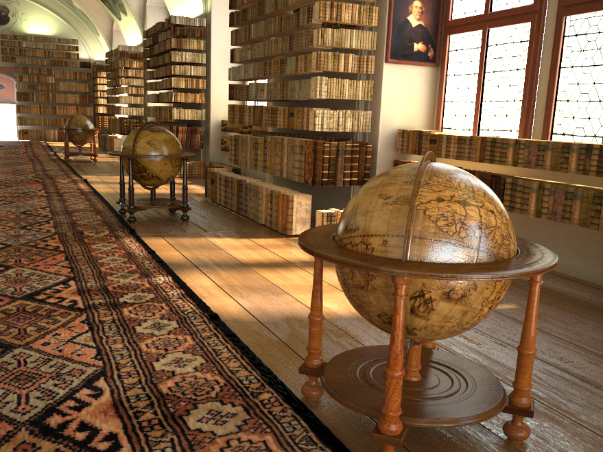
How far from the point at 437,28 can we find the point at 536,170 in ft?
8.60

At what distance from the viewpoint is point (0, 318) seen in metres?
4.49

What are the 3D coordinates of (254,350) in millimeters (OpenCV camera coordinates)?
(-322, 860, 4154)

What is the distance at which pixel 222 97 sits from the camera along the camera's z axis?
606 inches

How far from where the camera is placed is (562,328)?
16.1ft

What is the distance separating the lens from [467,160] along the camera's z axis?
716 cm

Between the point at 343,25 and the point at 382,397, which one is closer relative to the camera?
the point at 382,397

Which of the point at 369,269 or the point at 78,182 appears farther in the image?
the point at 78,182

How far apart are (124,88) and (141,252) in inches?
652

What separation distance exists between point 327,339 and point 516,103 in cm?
434

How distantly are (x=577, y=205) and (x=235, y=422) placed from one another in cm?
416

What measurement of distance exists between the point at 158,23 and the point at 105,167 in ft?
13.9

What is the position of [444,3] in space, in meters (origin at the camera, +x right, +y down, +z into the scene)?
(1.93, -3.01, 8.40)

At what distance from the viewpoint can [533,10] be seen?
6.95 meters

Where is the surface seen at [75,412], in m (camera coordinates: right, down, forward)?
(-1.19, 0.98, 3.14)

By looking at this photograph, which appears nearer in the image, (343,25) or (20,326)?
(20,326)

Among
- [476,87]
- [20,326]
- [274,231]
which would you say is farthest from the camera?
[274,231]

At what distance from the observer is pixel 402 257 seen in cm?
266

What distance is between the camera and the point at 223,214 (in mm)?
9823

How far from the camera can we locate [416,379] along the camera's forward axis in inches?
127

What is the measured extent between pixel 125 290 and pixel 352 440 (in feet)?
9.78

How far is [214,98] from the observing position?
1531 cm

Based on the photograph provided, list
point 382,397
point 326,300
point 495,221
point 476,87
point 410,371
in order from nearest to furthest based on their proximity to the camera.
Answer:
point 495,221 → point 382,397 → point 410,371 → point 326,300 → point 476,87
